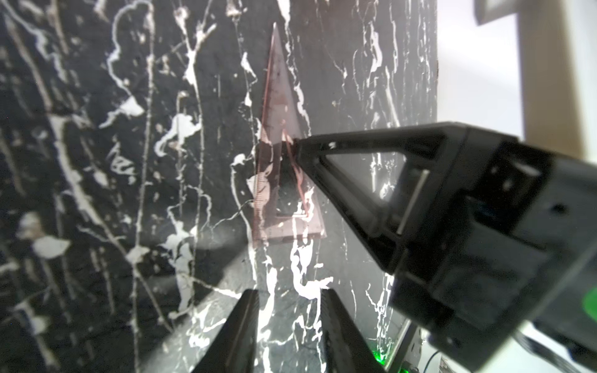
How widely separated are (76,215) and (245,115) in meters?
0.08

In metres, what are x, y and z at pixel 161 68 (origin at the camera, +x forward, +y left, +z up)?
(0.084, 0.052, 0.043)

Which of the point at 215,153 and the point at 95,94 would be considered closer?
the point at 95,94

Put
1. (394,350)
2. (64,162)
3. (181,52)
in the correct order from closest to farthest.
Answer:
(64,162)
(181,52)
(394,350)

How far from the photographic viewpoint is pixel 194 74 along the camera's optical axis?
0.09m

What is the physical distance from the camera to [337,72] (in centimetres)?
16.6

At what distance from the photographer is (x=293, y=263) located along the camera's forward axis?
14.1 cm

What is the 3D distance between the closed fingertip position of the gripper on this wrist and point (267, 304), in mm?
40

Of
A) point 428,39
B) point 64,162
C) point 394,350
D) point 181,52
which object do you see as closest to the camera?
point 64,162

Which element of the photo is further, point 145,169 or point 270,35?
point 270,35

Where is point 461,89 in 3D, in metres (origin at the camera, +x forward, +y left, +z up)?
(0.400, -0.327, 0.167)

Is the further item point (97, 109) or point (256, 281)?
point (256, 281)

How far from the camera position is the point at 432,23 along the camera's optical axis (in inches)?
13.99

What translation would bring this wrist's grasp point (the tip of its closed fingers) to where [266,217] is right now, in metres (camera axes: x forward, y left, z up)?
(0.028, 0.015, 0.031)

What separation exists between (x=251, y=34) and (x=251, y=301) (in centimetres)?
12.2

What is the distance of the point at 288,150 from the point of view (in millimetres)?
133

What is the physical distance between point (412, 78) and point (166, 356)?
1.198 ft

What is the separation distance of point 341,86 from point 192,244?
15.3 cm

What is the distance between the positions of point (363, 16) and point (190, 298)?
0.24 meters

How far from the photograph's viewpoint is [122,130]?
7.6cm

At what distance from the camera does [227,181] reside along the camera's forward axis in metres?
0.10

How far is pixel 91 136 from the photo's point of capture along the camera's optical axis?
0.07m

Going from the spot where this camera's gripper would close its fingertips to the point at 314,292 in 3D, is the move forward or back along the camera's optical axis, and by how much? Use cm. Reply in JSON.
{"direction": "forward", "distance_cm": 6.3}

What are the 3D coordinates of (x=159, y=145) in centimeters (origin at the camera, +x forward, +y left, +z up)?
(8.4, 5.3, 1.4)

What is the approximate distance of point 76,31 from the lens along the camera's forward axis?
0.07 m

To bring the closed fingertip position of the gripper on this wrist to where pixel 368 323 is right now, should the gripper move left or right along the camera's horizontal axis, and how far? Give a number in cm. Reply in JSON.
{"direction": "right", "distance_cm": 8.4}

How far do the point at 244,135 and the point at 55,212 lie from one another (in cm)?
7.4
